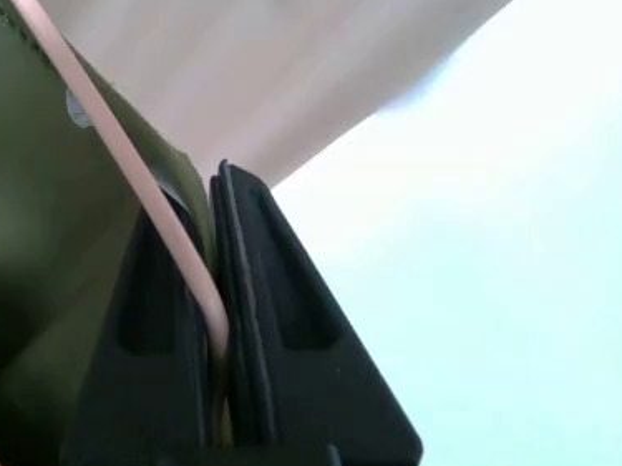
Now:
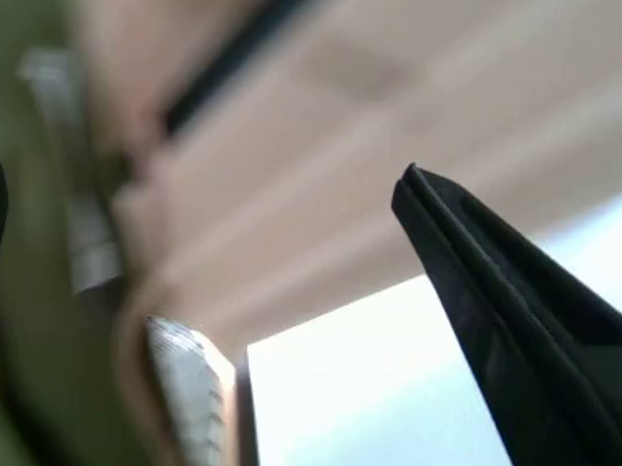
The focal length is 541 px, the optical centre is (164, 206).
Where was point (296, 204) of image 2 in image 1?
[199, 89]
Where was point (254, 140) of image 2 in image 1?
[150, 16]
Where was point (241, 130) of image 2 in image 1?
[137, 6]
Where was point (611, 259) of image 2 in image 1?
[442, 101]
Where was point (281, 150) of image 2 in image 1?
[174, 26]
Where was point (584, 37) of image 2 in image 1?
out of view
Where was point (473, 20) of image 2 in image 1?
out of view
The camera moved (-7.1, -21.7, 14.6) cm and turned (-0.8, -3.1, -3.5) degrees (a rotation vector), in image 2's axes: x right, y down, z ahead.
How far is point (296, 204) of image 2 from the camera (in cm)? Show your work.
Same point in image 1: (199, 89)
Lens distortion: small
Without the rotation = (199, 89) rotated by (0.8, 3.1, 3.5) degrees = (236, 84)
Disparity in y = 84 - 204 = -120 px
Pixels from centre = 84 - 206 = -122 px
Depth = (focal length * move down - pixels from centre * move ahead) / disparity = (541 * (-21.7) - (-122) * 14.6) / (-120) = (-11739.7 - (-1781.2)) / (-120) = -9958.5 / (-120) = 83.0 cm
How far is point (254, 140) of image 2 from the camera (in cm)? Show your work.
Same point in image 1: (150, 16)
Lens distortion: small
Without the rotation = (150, 16) rotated by (0.8, 3.1, 3.5) degrees = (191, 8)
Disparity in y = 8 - 140 = -132 px
Pixels from centre = 8 - 206 = -198 px
Depth = (focal length * move down - pixels from centre * move ahead) / disparity = (541 * (-21.7) - (-198) * 14.6) / (-132) = (-11739.7 - (-2890.8)) / (-132) = -8848.9 / (-132) = 67.0 cm
